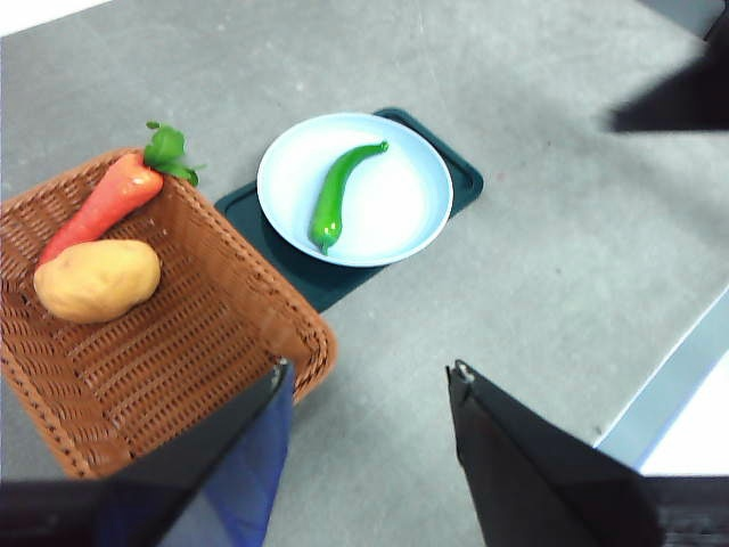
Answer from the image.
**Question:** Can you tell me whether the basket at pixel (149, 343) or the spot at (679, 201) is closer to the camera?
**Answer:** the basket at pixel (149, 343)

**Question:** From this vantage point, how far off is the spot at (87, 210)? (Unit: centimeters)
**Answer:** 44.1 cm

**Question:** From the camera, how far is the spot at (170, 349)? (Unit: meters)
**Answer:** 0.438 m

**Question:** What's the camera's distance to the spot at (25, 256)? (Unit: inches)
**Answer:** 17.9 in

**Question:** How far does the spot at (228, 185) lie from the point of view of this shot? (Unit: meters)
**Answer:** 0.545 m

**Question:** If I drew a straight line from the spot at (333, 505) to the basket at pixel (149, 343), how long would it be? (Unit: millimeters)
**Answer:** 201 mm

